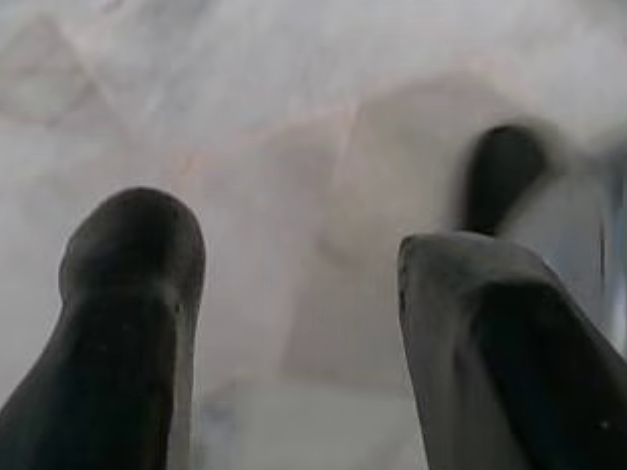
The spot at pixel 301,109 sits 601 mm from the camera.
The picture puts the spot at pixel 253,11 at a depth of 590 mm.
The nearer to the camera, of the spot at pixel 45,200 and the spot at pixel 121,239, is the spot at pixel 121,239.
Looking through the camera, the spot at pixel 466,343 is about 75 mm away.
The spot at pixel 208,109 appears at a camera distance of 601 mm.
